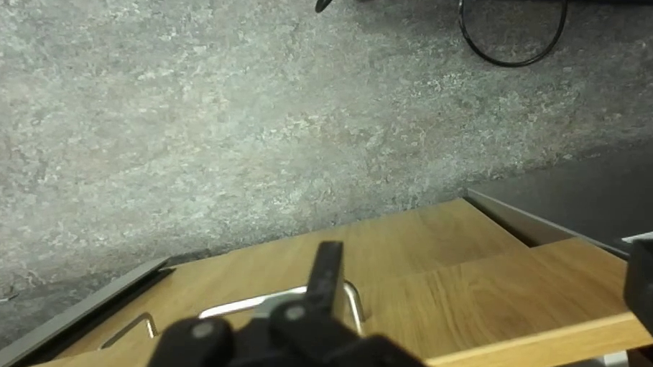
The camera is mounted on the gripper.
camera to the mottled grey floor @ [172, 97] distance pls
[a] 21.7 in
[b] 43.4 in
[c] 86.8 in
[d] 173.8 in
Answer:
b
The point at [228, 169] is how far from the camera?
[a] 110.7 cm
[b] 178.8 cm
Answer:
a
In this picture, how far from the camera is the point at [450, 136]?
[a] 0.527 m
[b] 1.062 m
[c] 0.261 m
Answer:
b
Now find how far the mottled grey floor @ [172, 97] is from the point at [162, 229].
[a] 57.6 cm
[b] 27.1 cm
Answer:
b
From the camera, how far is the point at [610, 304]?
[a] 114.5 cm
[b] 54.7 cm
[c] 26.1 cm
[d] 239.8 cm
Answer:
c
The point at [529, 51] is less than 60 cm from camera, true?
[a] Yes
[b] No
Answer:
b
